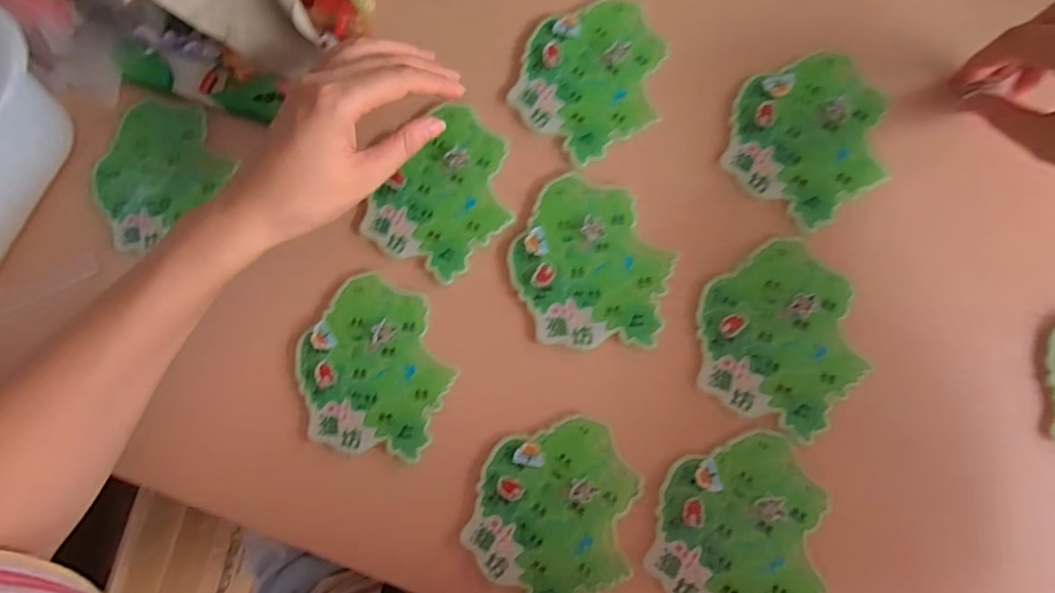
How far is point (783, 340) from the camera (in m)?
0.313
